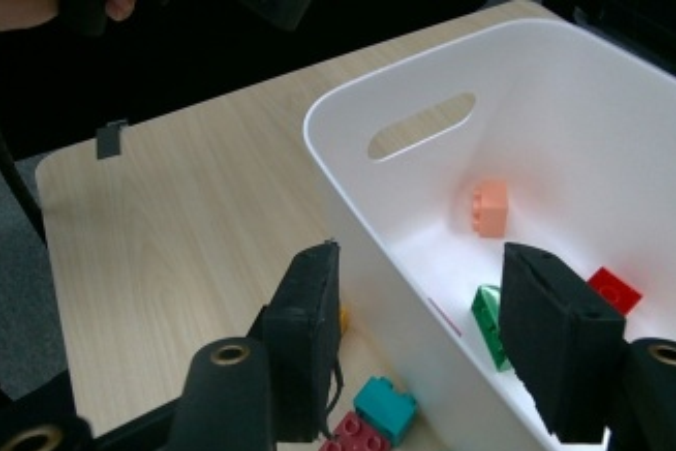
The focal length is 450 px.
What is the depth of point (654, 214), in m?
0.27
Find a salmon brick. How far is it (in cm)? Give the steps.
Location: (488, 207)
Edges: (489, 181), (489, 236)
Size in the image = 236 - 181 = 55 px
Actual size ≈ 4.2 cm
Depth = focal length · actual size / size in the image = 450 · 4.2 / 55 = 34.4 cm
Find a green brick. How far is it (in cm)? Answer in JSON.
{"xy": [486, 319], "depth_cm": 29.5}
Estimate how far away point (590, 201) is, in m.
0.31
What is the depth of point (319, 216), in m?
0.37
